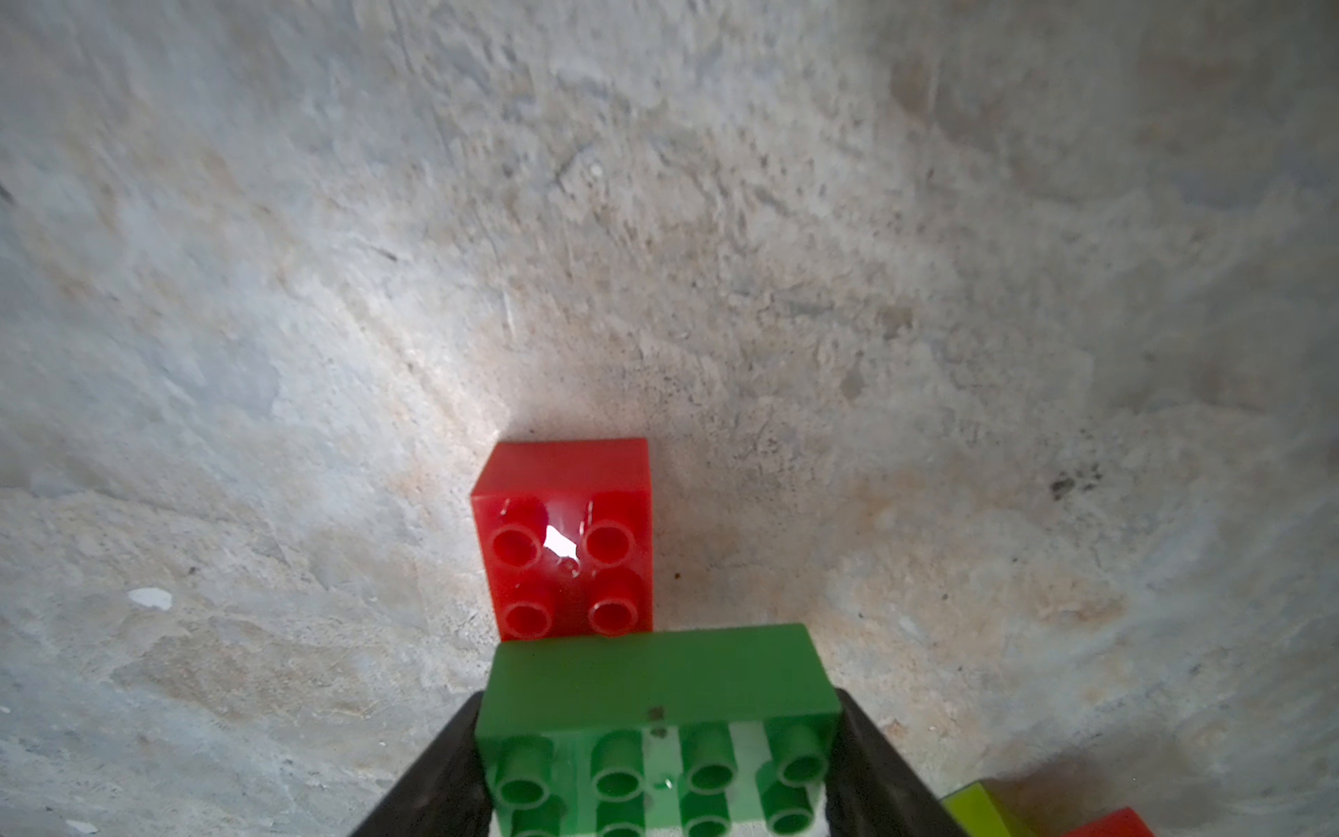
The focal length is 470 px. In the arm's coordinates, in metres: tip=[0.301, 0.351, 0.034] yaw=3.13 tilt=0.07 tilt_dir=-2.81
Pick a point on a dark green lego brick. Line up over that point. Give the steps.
Dark green lego brick: pixel (657, 688)
Going straight down, the gripper lands at: (653, 709)
Gap right in the image ≈ 0.001 m
Gap up in the image ≈ 0.015 m
Image right, in the arm's axes = (cos(yaw), sin(yaw)) = (cos(3.13), sin(3.13)) = (-1.000, 0.012)
Image up, in the arm's axes = (-sin(yaw), cos(yaw)) = (-0.012, -1.000)
Move = gap right × image right + gap up × image up = 0.001 × (-1.000, 0.012) + 0.015 × (-0.012, -1.000) = (-0.001, -0.015) m
Target = tip + move = (0.301, 0.351) + (-0.001, -0.015) = (0.300, 0.336) m
Length of the move = √((-0.001)² + (-0.015)²) = 0.015 m
Lined up already (within 0.02 m)? 0.015 < 0.02, so yes
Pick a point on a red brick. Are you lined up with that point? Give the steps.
Red brick: pixel (572, 537)
Going straight down, the gripper lands at: (653, 709)
Gap right in the image ≈ -0.013 m
Gap up in the image ≈ 0.037 m
Image right, in the arm's axes = (cos(yaw), sin(yaw)) = (cos(3.13), sin(3.13)) = (-1.000, 0.012)
Image up, in the arm's axes = (-sin(yaw), cos(yaw)) = (-0.012, -1.000)
Move = gap right × image right + gap up × image up = -0.013 × (-1.000, 0.012) + 0.037 × (-0.012, -1.000) = (0.013, -0.037) m
Target = tip + move = (0.301, 0.351) + (0.013, -0.037) = (0.314, 0.314) m
Length of the move = √(0.013² + (-0.037)²) = 0.039 m
Lined up (within 0.02 m)? 0.039 ≥ 0.02, so no
